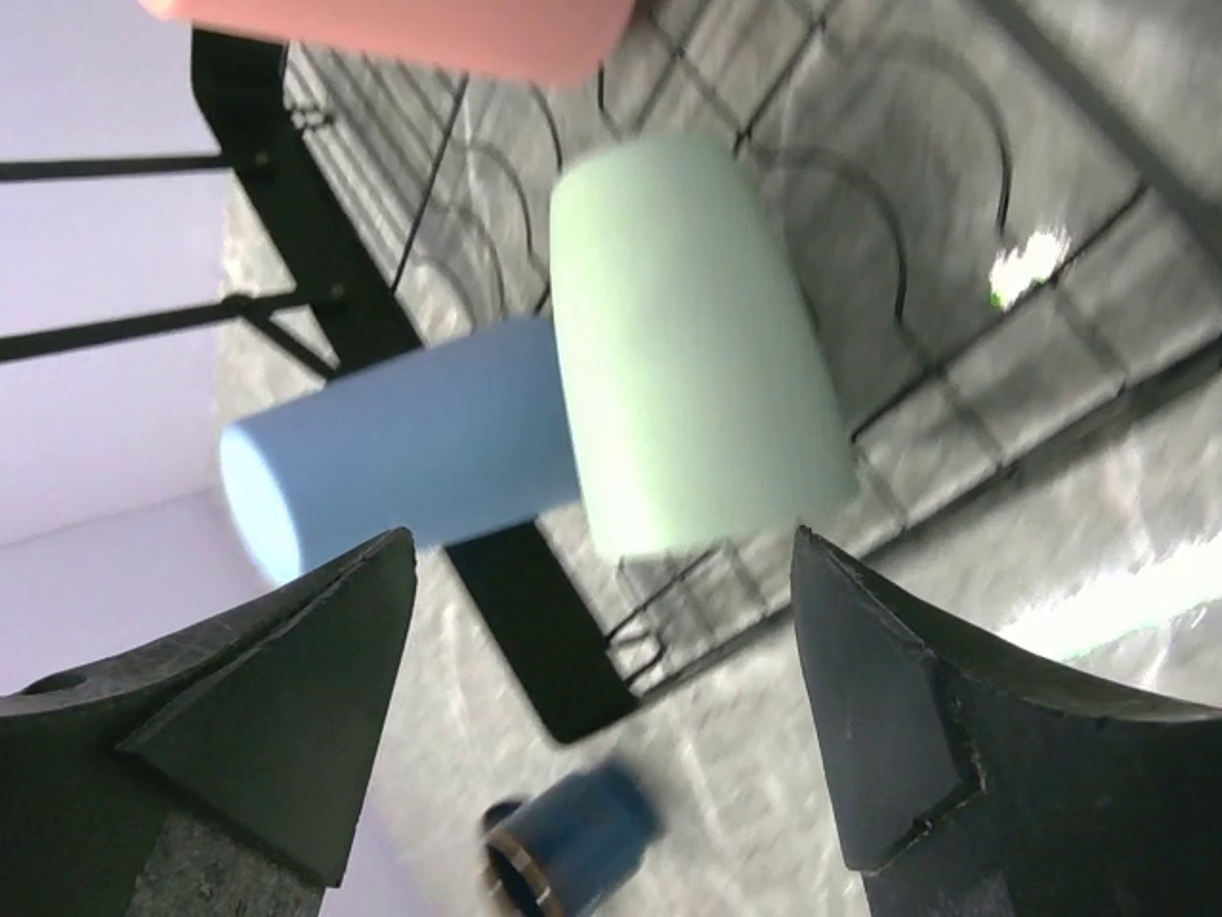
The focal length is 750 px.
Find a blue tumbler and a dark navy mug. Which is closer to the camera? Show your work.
Blue tumbler: at (443, 440), depth: about 26.7 cm
Dark navy mug: at (562, 849), depth: about 38.0 cm
Depths: 26.7 < 38.0
Answer: blue tumbler
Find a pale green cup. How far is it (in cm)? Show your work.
Location: (707, 425)
Opposite edges: (654, 136), (729, 538)
Size in the image = sqrt((729 - 654)^2 + (538 - 136)^2) = 409 px
Physical size: about 10.5 cm
Distance = focal length * physical size / size in the image = 750 * 10.5 / 409 = 19.3 cm
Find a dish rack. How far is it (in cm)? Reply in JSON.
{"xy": [396, 180], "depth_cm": 41.9}
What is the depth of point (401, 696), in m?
0.669
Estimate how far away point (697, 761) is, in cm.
37.7
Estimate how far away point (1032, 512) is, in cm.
22.0
